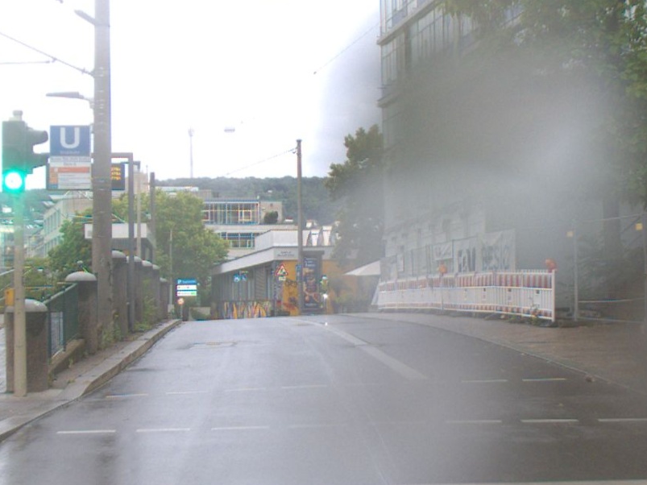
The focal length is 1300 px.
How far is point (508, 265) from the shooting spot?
3019cm

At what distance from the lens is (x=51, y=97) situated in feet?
77.1

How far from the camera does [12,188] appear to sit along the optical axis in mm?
15166

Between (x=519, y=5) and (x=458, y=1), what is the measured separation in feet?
4.87

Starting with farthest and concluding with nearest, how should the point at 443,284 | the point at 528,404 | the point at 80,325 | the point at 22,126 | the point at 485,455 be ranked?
1. the point at 443,284
2. the point at 80,325
3. the point at 22,126
4. the point at 528,404
5. the point at 485,455

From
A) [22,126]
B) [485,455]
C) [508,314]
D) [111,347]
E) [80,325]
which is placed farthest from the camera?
[508,314]

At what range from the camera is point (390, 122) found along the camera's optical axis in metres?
75.4

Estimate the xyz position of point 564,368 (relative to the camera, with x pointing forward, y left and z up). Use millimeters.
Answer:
(16384, -3042, -1521)

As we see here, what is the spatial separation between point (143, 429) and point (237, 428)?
85 cm

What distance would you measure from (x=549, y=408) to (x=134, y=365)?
370 inches

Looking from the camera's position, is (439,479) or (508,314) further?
(508,314)

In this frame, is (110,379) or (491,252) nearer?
(110,379)

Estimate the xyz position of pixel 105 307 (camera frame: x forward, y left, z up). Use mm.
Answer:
(23091, 3863, -1094)

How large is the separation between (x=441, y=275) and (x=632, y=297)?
419 inches

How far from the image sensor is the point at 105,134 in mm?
23257

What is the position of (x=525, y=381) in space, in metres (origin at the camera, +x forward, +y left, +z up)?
(14.96, -2.33, -1.53)

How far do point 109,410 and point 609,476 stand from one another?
597 centimetres

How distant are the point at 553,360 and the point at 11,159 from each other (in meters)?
7.62

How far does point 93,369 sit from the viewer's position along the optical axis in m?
18.0

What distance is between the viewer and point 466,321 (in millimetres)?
29044

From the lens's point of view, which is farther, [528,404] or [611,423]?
[528,404]

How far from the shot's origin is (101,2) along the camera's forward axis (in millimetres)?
23414

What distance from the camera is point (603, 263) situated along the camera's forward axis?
32.9 meters
